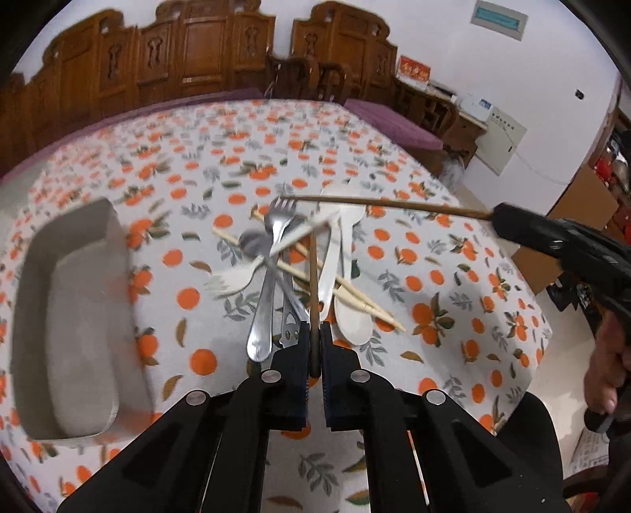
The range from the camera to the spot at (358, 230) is 276 mm.
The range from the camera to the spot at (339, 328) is 195 mm.
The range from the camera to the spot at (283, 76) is 756 mm.
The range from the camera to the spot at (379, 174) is 375 mm.
